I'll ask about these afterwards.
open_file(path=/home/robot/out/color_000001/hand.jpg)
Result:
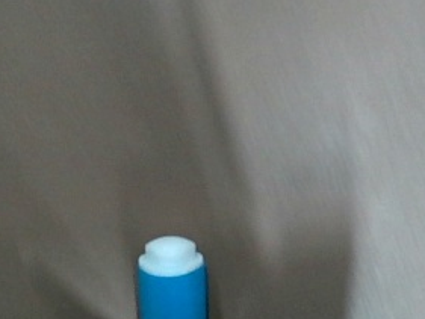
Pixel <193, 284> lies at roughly 5 inches from the camera.
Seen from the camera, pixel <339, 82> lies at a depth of 5 inches.
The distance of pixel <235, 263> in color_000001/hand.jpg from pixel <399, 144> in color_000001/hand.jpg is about 2 inches.
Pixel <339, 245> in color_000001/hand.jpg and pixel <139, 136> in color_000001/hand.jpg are 2 inches apart.
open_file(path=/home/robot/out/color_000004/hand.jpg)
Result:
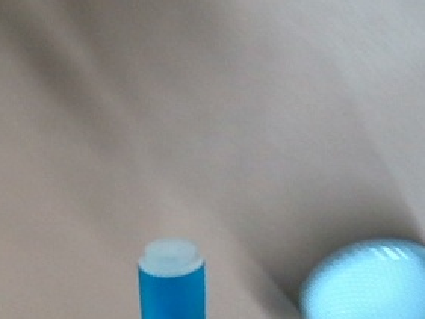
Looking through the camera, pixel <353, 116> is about 10 inches away.
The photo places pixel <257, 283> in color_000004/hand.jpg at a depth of 12 inches.
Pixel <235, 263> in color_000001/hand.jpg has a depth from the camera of 5 inches.
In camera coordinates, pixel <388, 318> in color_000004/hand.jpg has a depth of 11 inches.
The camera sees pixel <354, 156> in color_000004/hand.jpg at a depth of 10 inches.
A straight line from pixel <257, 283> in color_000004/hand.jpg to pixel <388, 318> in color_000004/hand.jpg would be 3 inches long.
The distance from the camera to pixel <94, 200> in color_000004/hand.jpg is 11 inches.
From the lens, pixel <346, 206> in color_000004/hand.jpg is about 11 inches away.
